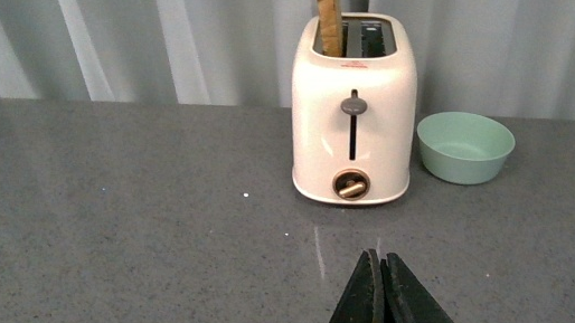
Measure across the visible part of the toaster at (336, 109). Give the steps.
Actual size ≈ 12.2 cm
Opposite edges: (292, 109), (414, 109)
Size in the image = 414 - 292 = 122 px
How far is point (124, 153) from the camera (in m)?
0.601
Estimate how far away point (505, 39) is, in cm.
62.1
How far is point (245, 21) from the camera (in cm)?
66.9
